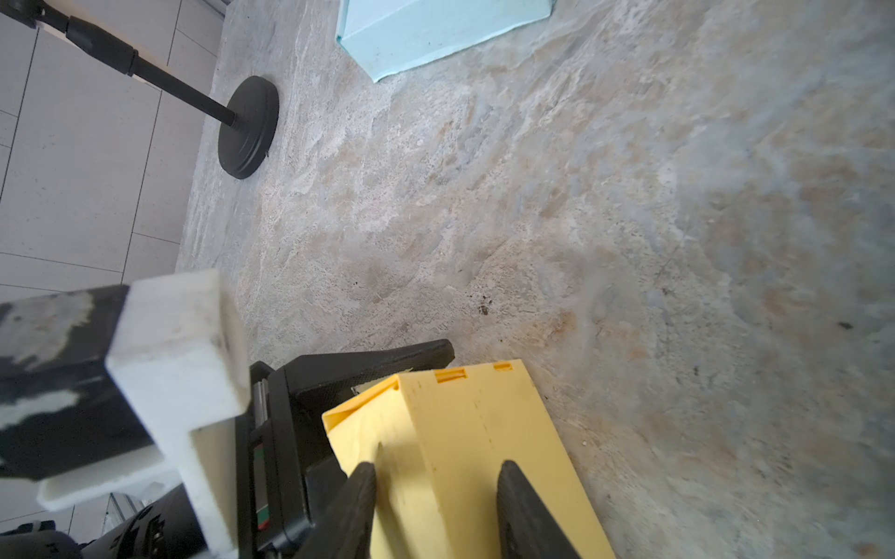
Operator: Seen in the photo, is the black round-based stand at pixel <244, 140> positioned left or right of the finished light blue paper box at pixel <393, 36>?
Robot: left
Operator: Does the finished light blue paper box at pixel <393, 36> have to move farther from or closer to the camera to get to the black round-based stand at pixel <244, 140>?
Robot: farther
